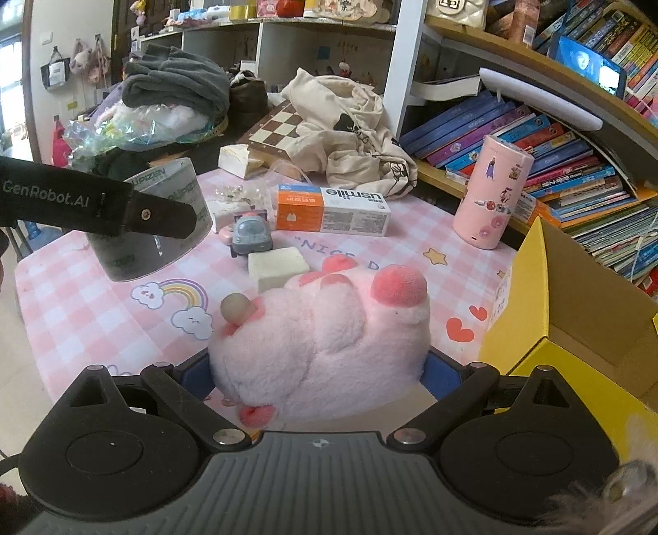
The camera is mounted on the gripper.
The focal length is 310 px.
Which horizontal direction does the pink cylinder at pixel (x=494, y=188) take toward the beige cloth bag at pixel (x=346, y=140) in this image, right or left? left
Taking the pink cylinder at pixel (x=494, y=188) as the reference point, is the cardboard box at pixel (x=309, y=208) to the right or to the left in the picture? left
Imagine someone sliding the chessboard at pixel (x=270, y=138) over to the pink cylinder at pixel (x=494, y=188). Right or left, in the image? right
